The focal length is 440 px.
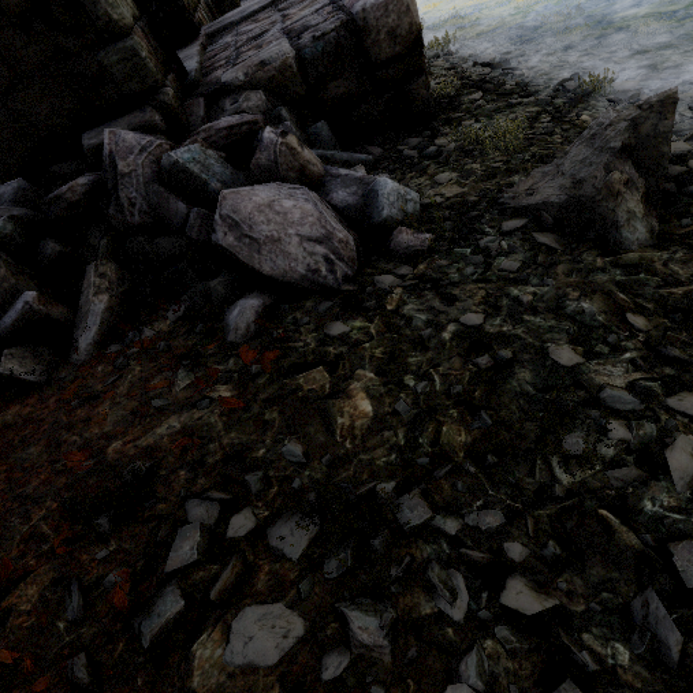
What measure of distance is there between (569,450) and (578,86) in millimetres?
4874

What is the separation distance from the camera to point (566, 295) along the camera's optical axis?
7.51 ft

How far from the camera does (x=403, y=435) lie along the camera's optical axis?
70.4 inches

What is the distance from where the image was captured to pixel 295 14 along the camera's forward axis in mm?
5213

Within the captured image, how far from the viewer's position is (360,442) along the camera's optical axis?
1802mm

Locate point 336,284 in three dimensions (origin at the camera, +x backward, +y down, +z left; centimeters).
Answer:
(-269, -36, 5)

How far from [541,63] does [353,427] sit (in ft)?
20.7

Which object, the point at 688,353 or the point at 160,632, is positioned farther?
the point at 688,353

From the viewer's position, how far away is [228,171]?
3.45 metres

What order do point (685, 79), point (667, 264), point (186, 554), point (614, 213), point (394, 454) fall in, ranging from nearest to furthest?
1. point (186, 554)
2. point (394, 454)
3. point (667, 264)
4. point (614, 213)
5. point (685, 79)

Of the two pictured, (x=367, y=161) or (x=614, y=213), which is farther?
(x=367, y=161)

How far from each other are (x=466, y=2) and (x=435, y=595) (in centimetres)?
1422

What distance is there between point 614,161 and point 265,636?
3.06 meters

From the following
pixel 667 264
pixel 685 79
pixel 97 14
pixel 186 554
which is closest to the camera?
pixel 186 554

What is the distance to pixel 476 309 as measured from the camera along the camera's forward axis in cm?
234

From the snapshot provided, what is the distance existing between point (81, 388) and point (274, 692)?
6.15ft

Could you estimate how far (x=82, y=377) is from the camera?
2405 millimetres

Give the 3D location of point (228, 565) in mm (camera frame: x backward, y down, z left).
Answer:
(-1419, 728, 388)

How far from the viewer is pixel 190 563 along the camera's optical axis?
4.86 feet

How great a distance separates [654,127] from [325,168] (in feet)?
7.21

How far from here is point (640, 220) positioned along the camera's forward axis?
99.5 inches

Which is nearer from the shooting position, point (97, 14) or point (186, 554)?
point (186, 554)

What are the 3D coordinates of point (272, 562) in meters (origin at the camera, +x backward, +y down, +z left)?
(-1.47, 0.75, 0.25)
